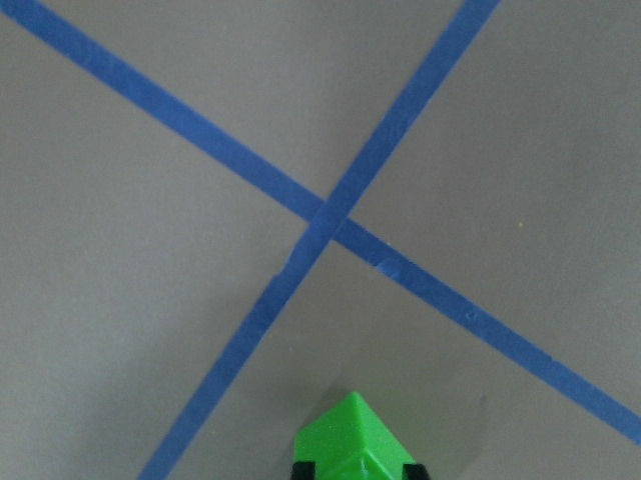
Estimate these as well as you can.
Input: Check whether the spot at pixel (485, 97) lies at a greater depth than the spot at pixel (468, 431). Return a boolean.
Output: false
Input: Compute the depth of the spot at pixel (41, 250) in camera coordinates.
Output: 17.1 cm
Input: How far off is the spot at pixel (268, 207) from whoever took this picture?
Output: 16.9 cm
